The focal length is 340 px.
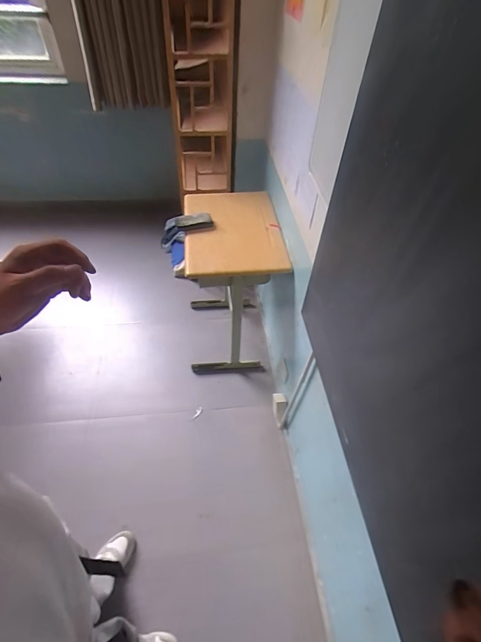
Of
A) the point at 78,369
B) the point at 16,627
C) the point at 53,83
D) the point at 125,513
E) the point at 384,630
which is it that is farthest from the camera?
the point at 53,83

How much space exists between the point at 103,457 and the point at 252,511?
748 millimetres

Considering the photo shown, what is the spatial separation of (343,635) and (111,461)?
3.783 ft

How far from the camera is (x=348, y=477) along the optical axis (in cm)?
143.1

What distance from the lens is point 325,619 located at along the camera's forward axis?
123.6 cm

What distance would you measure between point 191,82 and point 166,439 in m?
1.669

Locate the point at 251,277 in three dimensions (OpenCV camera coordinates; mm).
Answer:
(44, -176, 1386)

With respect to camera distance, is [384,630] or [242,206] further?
[242,206]

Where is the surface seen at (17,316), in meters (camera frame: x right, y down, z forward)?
(-0.255, -0.005, 0.394)

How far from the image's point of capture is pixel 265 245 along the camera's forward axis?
1438 millimetres

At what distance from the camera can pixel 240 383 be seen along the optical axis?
6.103ft

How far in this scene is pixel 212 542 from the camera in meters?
1.500

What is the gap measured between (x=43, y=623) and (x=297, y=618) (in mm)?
1280

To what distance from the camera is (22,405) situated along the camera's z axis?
1.706 metres

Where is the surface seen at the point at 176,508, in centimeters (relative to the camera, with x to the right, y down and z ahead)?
(-29.6, 86.1, 158.9)

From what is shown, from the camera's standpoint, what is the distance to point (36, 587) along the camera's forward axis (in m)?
0.354

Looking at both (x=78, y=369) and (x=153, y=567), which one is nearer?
(x=153, y=567)

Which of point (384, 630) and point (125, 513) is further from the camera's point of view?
point (125, 513)

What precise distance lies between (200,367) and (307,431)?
0.698 meters

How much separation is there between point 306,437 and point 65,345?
146.4cm

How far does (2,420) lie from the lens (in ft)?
5.368

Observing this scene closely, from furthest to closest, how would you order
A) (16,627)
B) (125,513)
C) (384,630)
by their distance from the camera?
(125,513) > (384,630) > (16,627)

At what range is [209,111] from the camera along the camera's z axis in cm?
167.8
